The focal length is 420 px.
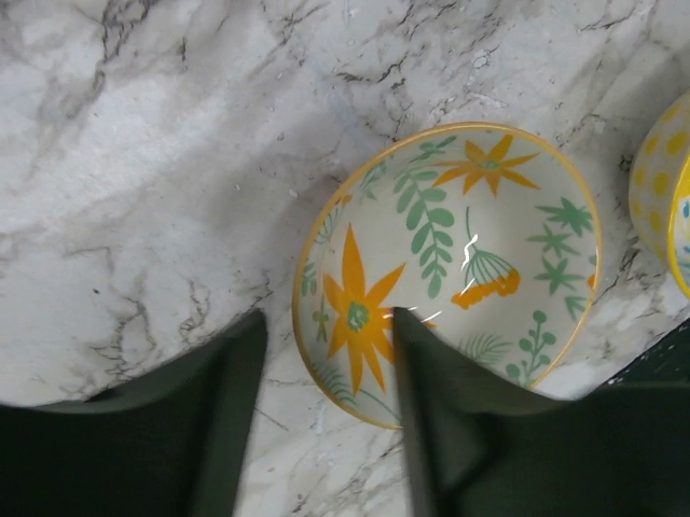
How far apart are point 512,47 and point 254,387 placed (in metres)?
0.174

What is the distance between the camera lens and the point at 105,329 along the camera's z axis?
183 millimetres

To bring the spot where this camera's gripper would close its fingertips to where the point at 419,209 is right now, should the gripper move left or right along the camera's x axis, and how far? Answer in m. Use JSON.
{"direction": "right", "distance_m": 0.039}

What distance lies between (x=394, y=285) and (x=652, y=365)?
8.05 inches

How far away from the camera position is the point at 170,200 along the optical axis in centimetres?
17.2

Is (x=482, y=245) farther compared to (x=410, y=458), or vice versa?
(x=482, y=245)

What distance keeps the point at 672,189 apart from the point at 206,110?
18.3 centimetres

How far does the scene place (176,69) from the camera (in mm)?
156

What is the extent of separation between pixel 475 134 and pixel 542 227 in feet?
0.193

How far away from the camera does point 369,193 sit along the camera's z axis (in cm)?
17.9

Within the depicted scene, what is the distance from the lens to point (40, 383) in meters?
0.185

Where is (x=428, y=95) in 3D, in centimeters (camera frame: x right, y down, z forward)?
(3.4, -7.3, 18.1)

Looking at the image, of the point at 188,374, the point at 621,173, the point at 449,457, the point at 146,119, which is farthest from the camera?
the point at 621,173

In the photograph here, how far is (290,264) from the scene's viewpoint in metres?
0.193

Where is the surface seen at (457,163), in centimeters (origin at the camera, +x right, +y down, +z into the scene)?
(4.2, -3.9, 16.4)

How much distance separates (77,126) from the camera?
0.155 meters

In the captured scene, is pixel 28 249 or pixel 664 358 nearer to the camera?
pixel 28 249

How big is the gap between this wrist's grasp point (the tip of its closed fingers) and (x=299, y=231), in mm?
53

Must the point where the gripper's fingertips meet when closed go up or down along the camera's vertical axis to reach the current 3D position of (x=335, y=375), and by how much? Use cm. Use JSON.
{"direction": "down", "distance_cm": 2.4}

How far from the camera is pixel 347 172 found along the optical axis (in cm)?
18.5

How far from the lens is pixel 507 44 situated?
181 millimetres

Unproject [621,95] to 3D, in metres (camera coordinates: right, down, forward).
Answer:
(0.132, -0.082, 0.202)

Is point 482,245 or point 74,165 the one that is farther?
point 482,245

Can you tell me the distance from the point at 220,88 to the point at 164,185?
0.044 m

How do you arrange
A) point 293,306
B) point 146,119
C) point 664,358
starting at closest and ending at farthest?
point 293,306 → point 146,119 → point 664,358

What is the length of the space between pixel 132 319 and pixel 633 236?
262 mm

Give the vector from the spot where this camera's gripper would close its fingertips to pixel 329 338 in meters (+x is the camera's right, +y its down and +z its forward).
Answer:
(0.000, 0.011, 0.016)
